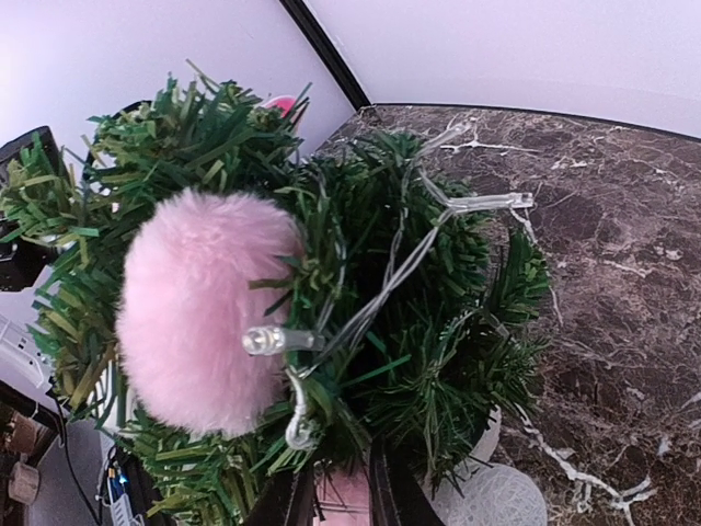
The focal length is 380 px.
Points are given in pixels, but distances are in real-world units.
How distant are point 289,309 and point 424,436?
63mm

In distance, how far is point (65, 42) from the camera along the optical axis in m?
0.449

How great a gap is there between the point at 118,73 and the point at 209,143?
636mm

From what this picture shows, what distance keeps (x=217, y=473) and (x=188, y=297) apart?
0.170 feet

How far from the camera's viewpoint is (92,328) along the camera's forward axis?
0.279 feet

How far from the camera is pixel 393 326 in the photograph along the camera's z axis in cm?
11.2

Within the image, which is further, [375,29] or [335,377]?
[375,29]

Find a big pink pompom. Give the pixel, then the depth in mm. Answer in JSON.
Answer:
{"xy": [204, 311], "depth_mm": 76}

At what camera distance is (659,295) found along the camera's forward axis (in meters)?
0.228

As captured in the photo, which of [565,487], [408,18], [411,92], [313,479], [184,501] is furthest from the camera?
[411,92]

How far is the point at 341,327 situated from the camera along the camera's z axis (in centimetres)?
9.2

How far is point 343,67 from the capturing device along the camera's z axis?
0.745 meters

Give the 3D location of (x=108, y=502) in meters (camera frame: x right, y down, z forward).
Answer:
(-0.349, 0.359, 0.411)

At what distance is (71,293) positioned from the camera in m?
0.081

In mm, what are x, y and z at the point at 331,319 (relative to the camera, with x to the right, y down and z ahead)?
(-2, 14, 90)

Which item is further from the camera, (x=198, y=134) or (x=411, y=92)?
(x=411, y=92)

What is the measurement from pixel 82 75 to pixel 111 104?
8.0 cm

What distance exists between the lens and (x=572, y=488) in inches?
7.50
